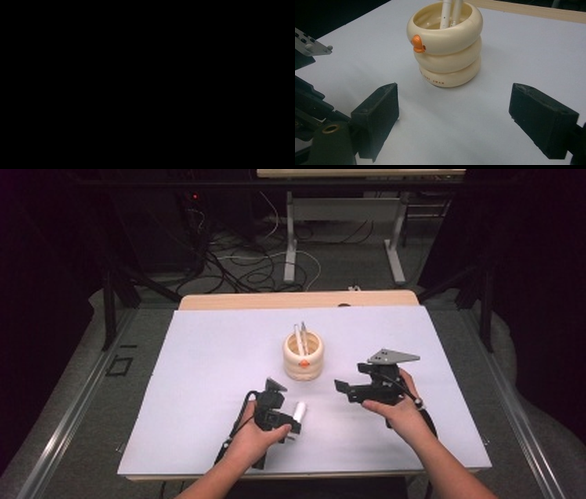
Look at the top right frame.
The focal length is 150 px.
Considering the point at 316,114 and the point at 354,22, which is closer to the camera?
the point at 316,114

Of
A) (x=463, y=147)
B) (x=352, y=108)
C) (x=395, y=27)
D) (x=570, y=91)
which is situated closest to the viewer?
(x=463, y=147)

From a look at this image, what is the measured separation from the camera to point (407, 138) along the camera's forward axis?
0.195m

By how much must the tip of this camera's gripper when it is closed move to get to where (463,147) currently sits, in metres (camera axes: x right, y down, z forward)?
(0.019, 0.071, 0.064)

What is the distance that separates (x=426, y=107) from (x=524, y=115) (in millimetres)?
155

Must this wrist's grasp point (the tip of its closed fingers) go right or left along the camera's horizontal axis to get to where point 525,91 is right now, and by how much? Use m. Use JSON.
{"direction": "right", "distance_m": 0.038}

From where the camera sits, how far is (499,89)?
0.220m

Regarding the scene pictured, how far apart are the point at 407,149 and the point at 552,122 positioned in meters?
0.164

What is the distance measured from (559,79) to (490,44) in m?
0.128

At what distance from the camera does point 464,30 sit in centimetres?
16.9

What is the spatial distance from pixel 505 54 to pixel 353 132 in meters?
0.263

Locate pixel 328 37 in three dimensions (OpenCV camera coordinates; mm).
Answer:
(-321, -128, 424)

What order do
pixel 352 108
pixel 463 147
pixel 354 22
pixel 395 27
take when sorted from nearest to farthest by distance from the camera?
pixel 463 147 < pixel 352 108 < pixel 395 27 < pixel 354 22

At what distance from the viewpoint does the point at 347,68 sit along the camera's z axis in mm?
315

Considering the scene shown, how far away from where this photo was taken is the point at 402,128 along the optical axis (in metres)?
0.205

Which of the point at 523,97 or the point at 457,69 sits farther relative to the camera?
the point at 457,69

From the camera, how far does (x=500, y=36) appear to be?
30.2 cm

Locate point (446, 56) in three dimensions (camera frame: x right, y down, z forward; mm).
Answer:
(8, -32, 185)

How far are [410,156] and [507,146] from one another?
0.114m

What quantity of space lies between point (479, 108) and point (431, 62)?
0.299 feet

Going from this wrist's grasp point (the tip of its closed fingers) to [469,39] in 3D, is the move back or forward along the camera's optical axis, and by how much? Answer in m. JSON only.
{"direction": "forward", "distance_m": 0.063}

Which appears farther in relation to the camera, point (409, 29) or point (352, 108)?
point (352, 108)

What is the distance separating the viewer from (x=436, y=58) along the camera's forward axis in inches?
7.47

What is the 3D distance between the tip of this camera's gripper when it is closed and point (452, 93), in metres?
0.119

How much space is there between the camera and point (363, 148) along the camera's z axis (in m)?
0.066

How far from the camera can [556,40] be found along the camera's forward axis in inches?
10.56

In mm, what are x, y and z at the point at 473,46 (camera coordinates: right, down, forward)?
(43, -46, 191)
